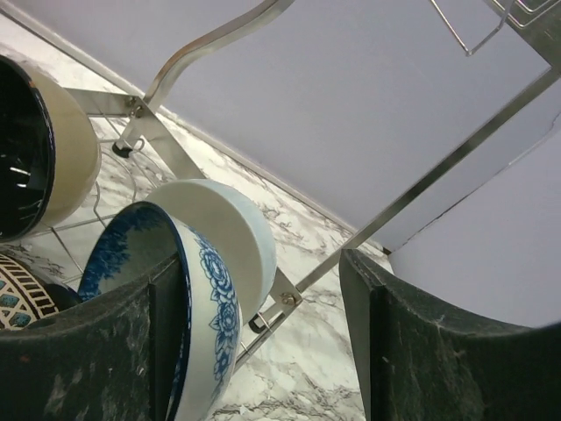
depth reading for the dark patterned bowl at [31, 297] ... 12.8 centimeters
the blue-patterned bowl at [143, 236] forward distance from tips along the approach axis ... 3.2 centimeters
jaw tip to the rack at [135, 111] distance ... 30.3 centimeters
